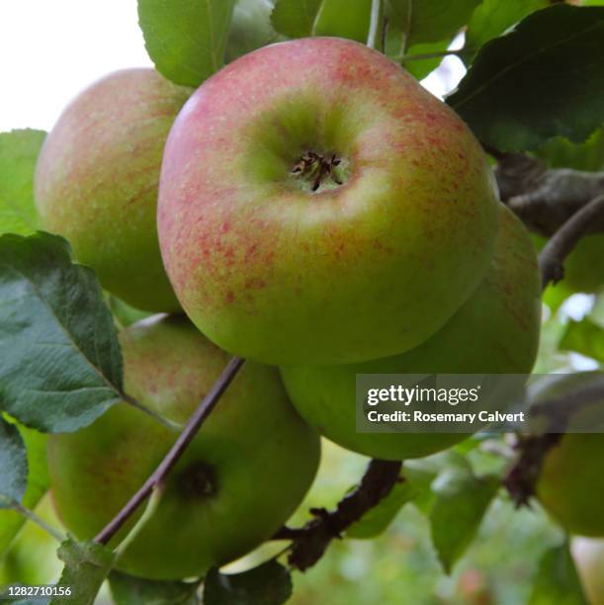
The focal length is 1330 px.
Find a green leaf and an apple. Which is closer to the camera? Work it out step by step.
Green leaf: pixel (459, 512), depth ≈ 52.6 cm
Apple: pixel (323, 207), depth ≈ 31.9 cm
Compare the depths: 31.9 < 52.6
Closer: apple
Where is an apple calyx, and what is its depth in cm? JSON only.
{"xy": [318, 169], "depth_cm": 33.8}
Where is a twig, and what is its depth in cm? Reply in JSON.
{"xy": [173, 452], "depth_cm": 36.9}
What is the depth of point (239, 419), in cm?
41.0
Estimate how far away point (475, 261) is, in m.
0.334
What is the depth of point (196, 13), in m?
0.379
